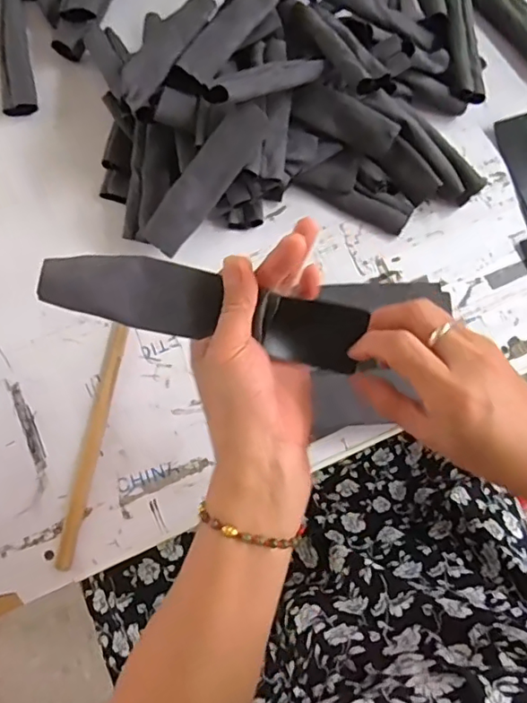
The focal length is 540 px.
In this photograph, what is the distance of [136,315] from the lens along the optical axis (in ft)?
1.08

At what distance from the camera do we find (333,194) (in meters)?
0.54

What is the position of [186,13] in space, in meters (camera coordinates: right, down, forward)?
(-0.073, -0.322, 0.512)

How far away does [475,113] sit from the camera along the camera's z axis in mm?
585

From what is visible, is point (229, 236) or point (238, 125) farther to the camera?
point (229, 236)

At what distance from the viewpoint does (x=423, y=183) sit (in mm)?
532

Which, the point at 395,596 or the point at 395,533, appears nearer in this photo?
the point at 395,596

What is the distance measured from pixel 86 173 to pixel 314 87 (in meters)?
0.24

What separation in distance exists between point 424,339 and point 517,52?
1.573ft

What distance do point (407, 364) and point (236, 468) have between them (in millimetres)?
113

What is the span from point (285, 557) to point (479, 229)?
1.327 feet

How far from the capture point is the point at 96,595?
23.02 inches

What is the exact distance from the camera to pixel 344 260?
0.54m

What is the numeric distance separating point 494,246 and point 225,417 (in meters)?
0.39

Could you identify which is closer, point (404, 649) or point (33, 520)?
point (404, 649)

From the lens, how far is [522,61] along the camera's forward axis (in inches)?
23.75

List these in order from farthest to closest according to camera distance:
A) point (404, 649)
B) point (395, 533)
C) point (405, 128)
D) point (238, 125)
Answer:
point (395, 533) → point (405, 128) → point (238, 125) → point (404, 649)

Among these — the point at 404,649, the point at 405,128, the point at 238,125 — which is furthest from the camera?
the point at 405,128

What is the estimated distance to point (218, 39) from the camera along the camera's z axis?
51.0 cm

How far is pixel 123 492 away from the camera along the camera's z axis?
0.47 metres

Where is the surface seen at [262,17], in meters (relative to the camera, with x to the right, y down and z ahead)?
(-0.001, -0.327, 0.526)

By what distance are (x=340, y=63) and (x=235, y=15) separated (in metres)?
0.12

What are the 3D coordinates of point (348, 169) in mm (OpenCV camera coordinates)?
(84, -180, 531)
